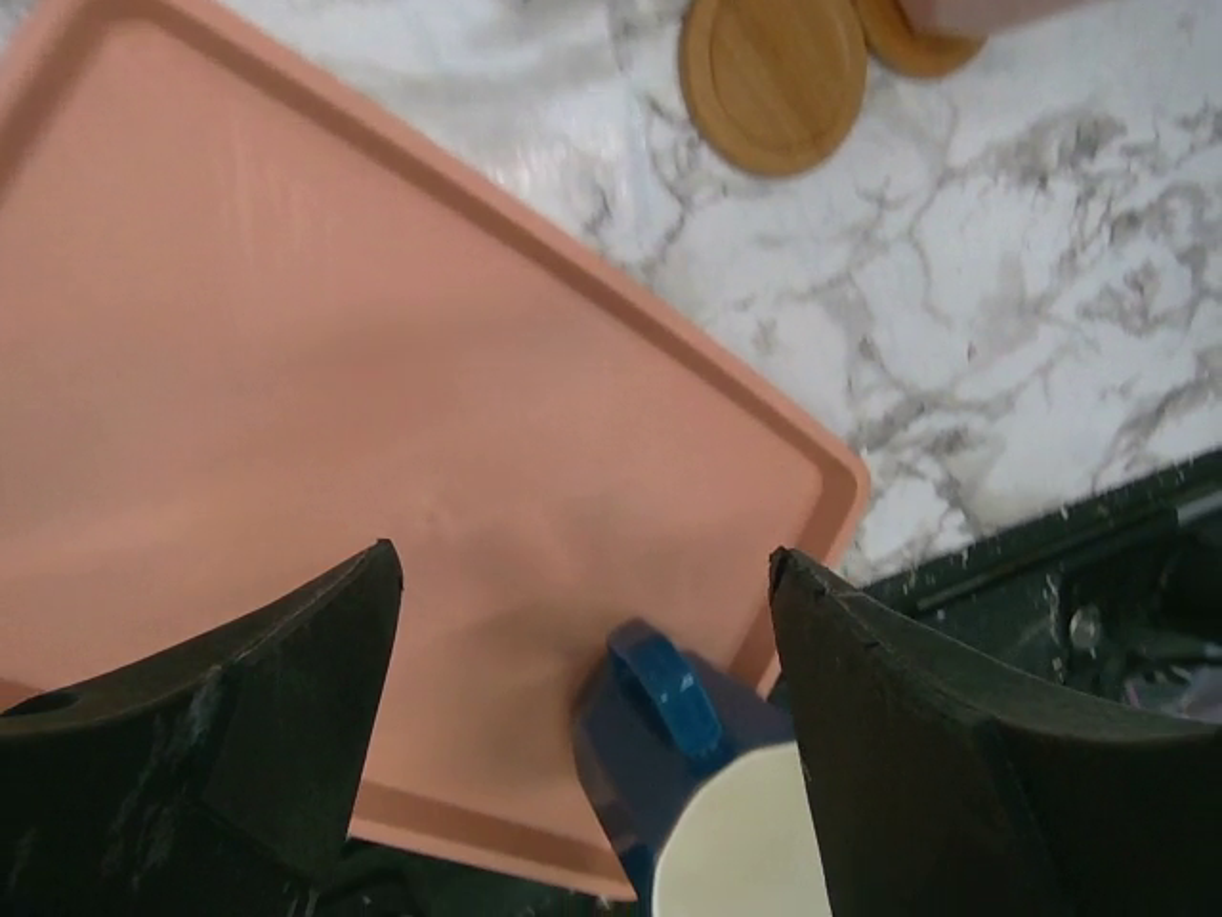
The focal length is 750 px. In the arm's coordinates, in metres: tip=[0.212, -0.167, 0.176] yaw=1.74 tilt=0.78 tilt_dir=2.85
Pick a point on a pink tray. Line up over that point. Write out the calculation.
Pink tray: pixel (291, 342)
Where the gripper would land: (440, 450)
Gap right in the picture ≈ -0.049 m
Gap up in the picture ≈ 0.041 m
Picture right, in the arm's axes = (cos(yaw), sin(yaw)) = (cos(1.74), sin(1.74)) = (-0.168, 0.986)
Picture up, in the arm's axes = (-sin(yaw), cos(yaw)) = (-0.986, -0.168)
Move = gap right × picture right + gap up × picture up = -0.049 × (-0.168, 0.986) + 0.041 × (-0.986, -0.168) = (-0.032, -0.055) m
New position = tip + move = (0.212, -0.167) + (-0.032, -0.055) = (0.180, -0.222) m
Length of the move = √((-0.032)² + (-0.055)²) = 0.064 m
Lined up to begin with (within 0.02 m)? 0.064 ≥ 0.02, so no
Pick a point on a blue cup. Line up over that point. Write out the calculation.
Blue cup: pixel (690, 765)
Where the gripper would land: (440, 450)
Gap right in the picture ≈ 0.052 m
Gap up in the picture ≈ -0.087 m
Picture right, in the arm's axes = (cos(yaw), sin(yaw)) = (cos(1.74), sin(1.74)) = (-0.168, 0.986)
Picture up, in the arm's axes = (-sin(yaw), cos(yaw)) = (-0.986, -0.168)
Move = gap right × picture right + gap up × picture up = 0.052 × (-0.168, 0.986) + (-0.087) × (-0.986, -0.168) = (0.077, 0.066) m
New position = tip + move = (0.212, -0.167) + (0.077, 0.066) = (0.289, -0.101) m
Length of the move = √(0.077² + 0.066²) = 0.101 m
Lined up to begin with (within 0.02 m)? 0.101 ≥ 0.02, so no
